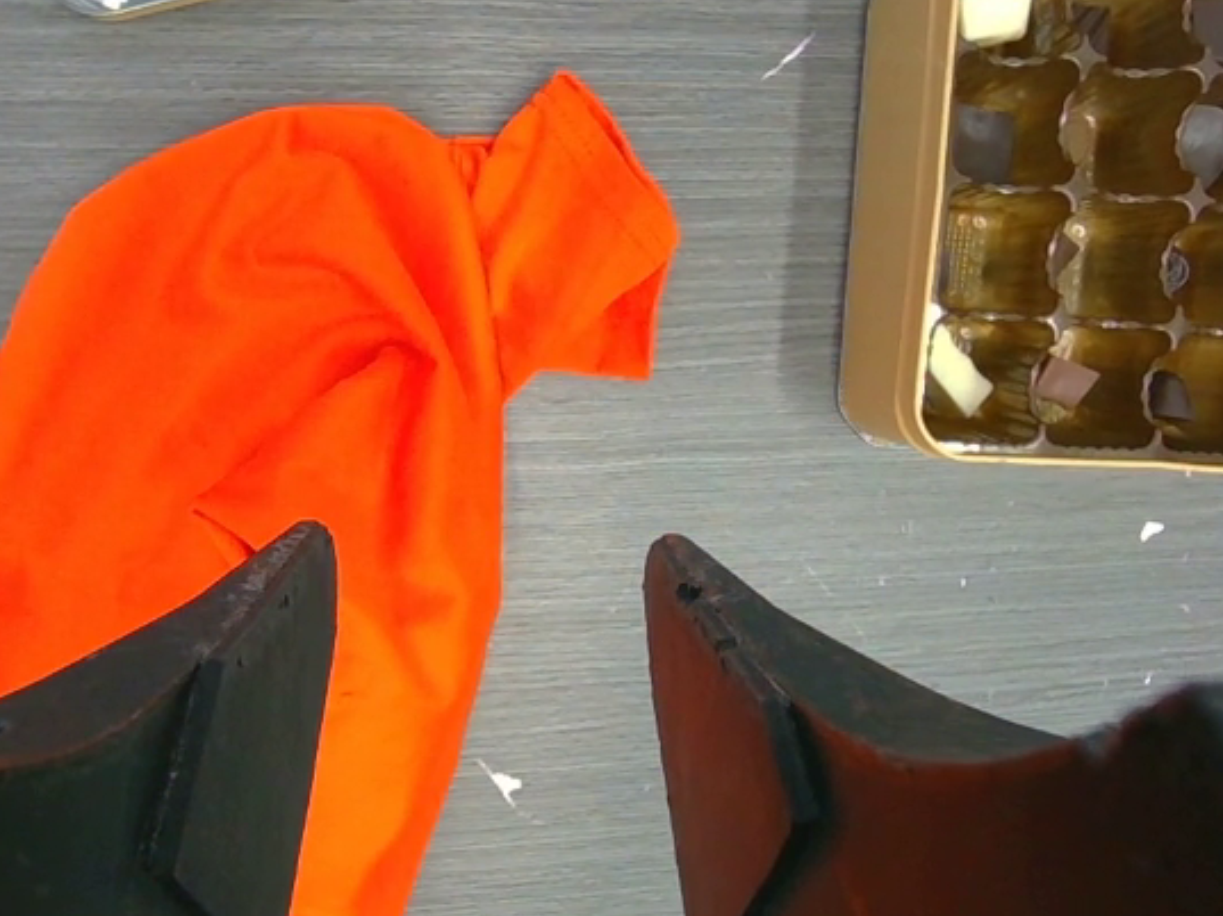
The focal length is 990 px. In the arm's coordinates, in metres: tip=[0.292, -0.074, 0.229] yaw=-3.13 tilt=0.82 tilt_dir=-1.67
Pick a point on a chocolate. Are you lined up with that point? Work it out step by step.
Chocolate: at (1205, 137)
Spot straight below the gripper: (432, 455)
Offset right in the image ≈ 0.272 m
Offset up in the image ≈ 0.110 m
Image right, in the arm's axes = (cos(yaw), sin(yaw)) = (cos(-3.13), sin(-3.13)) = (-1.000, -0.012)
Image up, in the arm's axes = (-sin(yaw), cos(yaw)) = (0.012, -1.000)
Move = offset right × image right + offset up × image up = 0.272 × (-1.000, -0.012) + 0.110 × (0.012, -1.000) = (-0.271, -0.113) m
Goal = tip + move = (0.292, -0.074) + (-0.271, -0.113) = (0.021, -0.187) m
Distance to move = √((-0.271)² + (-0.113)²) = 0.294 m
Lined up (within 0.02 m)? 0.294 ≥ 0.02, so no
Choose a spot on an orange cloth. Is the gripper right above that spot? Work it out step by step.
Orange cloth: at (222, 377)
Spot straight below the gripper: (432, 455)
Offset right in the image ≈ -0.071 m
Offset up in the image ≈ 0.025 m
Image right, in the arm's axes = (cos(yaw), sin(yaw)) = (cos(-3.13), sin(-3.13)) = (-1.000, -0.012)
Image up, in the arm's axes = (-sin(yaw), cos(yaw)) = (0.012, -1.000)
Move = offset right × image right + offset up × image up = -0.071 × (-1.000, -0.012) + 0.025 × (0.012, -1.000) = (0.071, -0.024) m
Goal = tip + move = (0.292, -0.074) + (0.071, -0.024) = (0.363, -0.098) m
Distance to move = √(0.071² + (-0.024)²) = 0.075 m
Lined up (within 0.02 m)? 0.075 ≥ 0.02, so no
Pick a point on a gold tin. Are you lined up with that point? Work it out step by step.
Gold tin: at (887, 194)
Spot straight below the gripper: (432, 455)
Offset right in the image ≈ 0.159 m
Offset up in the image ≈ 0.089 m
Image right, in the arm's axes = (cos(yaw), sin(yaw)) = (cos(-3.13), sin(-3.13)) = (-1.000, -0.012)
Image up, in the arm's axes = (-sin(yaw), cos(yaw)) = (0.012, -1.000)
Move = offset right × image right + offset up × image up = 0.159 × (-1.000, -0.012) + 0.089 × (0.012, -1.000) = (-0.158, -0.091) m
Goal = tip + move = (0.292, -0.074) + (-0.158, -0.091) = (0.134, -0.165) m
Distance to move = √((-0.158)² + (-0.091)²) = 0.182 m
Lined up (within 0.02 m)? 0.182 ≥ 0.02, so no
